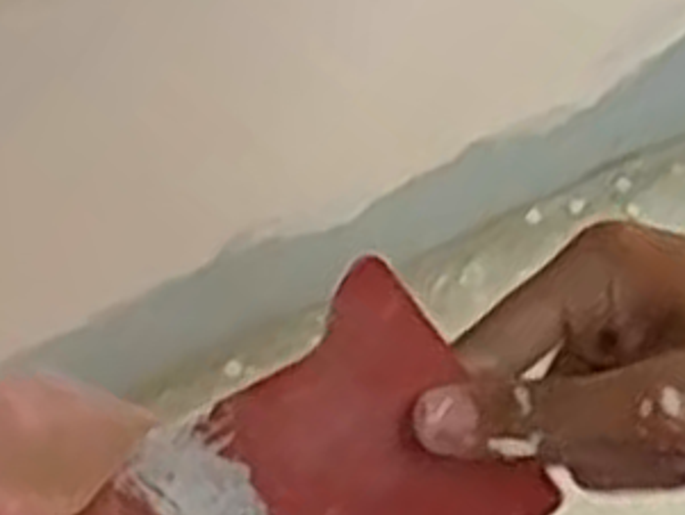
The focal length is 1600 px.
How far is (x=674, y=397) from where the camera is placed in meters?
0.41

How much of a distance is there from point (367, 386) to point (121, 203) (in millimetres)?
825

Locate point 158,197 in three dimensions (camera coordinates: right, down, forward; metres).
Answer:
(-0.140, -0.046, 1.223)

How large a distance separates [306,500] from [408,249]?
1.27 meters

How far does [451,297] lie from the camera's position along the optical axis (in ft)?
5.31

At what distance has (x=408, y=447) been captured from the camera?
0.41 meters

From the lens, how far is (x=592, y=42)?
4.301 feet

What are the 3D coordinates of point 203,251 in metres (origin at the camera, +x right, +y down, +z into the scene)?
(-0.110, -0.005, 1.278)

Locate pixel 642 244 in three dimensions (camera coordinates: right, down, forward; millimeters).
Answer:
(76, -3, 428)

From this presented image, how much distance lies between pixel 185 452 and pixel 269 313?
1261 mm

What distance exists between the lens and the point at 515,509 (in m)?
0.44

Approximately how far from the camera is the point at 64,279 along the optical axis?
4.084ft

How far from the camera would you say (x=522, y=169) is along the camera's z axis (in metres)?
1.68

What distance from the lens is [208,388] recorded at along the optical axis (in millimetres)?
1632

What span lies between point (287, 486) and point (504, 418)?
0.06 meters

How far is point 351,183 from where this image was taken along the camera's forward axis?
131.8 cm

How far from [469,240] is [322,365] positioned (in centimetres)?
123.2

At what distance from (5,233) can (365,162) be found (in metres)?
0.31
